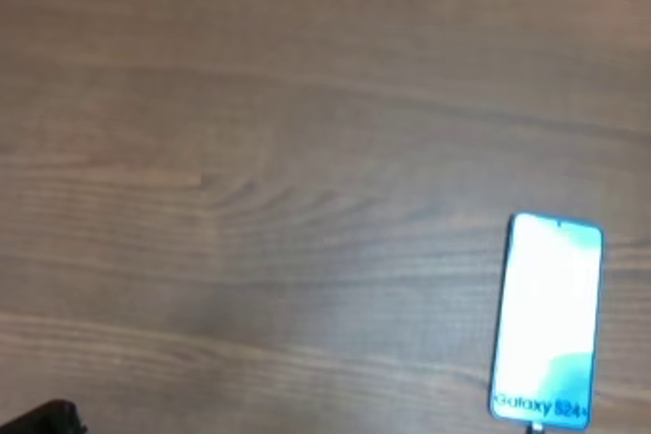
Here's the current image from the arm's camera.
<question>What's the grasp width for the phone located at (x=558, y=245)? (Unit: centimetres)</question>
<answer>~7 centimeters</answer>
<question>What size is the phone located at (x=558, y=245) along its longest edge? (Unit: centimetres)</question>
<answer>~16 centimeters</answer>
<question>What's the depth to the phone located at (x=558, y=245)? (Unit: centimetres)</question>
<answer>~49 centimeters</answer>
